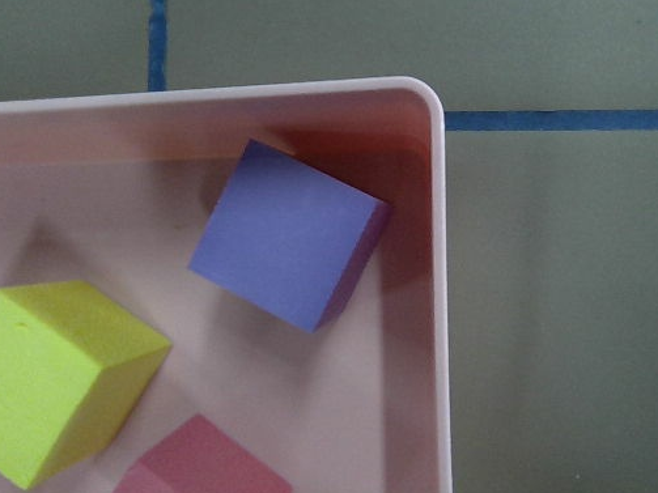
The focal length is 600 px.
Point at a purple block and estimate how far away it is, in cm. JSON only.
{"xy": [289, 239], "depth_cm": 25.0}
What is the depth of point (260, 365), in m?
0.31
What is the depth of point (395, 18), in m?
0.31
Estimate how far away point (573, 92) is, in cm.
30.2
